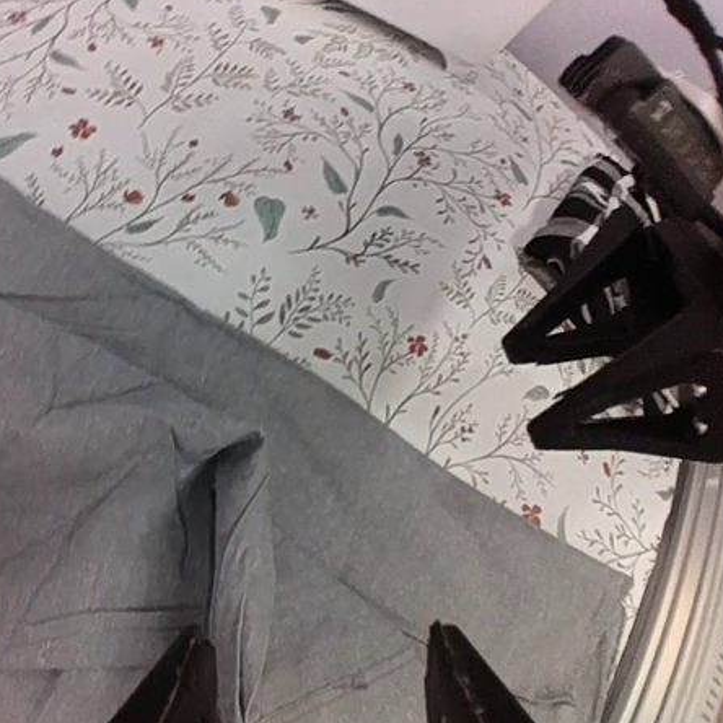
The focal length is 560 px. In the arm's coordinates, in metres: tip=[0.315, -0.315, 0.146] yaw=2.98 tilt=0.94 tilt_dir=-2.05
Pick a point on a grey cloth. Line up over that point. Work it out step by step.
Grey cloth: pixel (61, 471)
Where the gripper would land: (187, 620)
Error right in the picture ≈ -0.058 m
Error up in the picture ≈ 0.055 m
Picture right, in the arm's axes = (cos(yaw), sin(yaw)) = (cos(2.98), sin(2.98)) = (-0.987, 0.161)
Picture up, in the arm's axes = (-sin(yaw), cos(yaw)) = (-0.161, -0.987)
Move = error right × picture right + error up × picture up = -0.058 × (-0.987, 0.161) + 0.055 × (-0.161, -0.987) = (0.048, -0.064) m
Target = tip + move = (0.315, -0.315) + (0.048, -0.064) = (0.363, -0.379) m
Distance to move = √(0.048² + (-0.064)²) = 0.080 m
Already lined up (within 0.02 m)? 0.080 ≥ 0.02, so no
